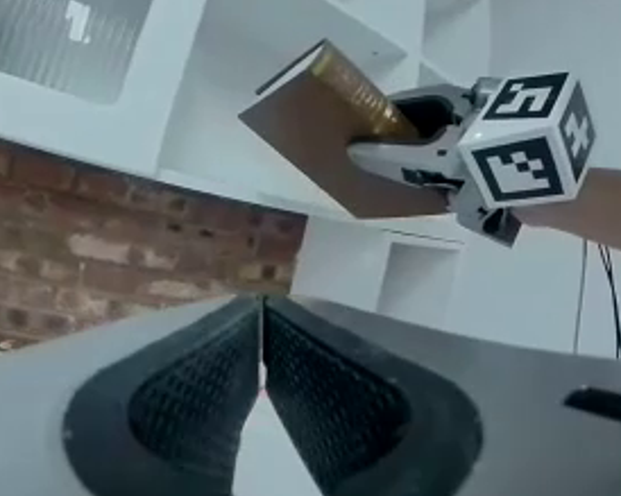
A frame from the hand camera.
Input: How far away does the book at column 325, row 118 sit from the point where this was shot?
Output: 30.3 centimetres.
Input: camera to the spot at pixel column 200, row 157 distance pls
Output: 60.3 centimetres.
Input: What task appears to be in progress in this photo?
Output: Placing or retrieving a book at a shelf
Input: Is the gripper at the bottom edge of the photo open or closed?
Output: Closed, or very nearly so
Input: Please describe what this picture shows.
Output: Beyond a dark-padded gripper in the foreground, a second gripper bearing a cube of black-and-white markers holds a brown book with gold lettering in front of white shelving, with a brick surface to the left.
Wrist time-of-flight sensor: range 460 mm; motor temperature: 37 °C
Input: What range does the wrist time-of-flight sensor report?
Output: 460 mm
